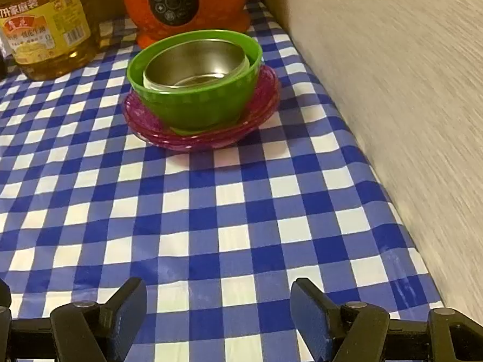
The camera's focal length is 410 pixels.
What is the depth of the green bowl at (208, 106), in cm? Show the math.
Actual span ≈ 12.7 cm
Opposite edges: (138, 95), (260, 66)
Apparent span = √((260 - 138)² + (95 - 66)²) = 125 px
Depth = focal length × actual span / apparent span = 410 × 12.7 / 125 = 41.7 cm
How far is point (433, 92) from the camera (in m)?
0.261
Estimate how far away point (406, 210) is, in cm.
34.8
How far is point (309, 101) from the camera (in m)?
0.497
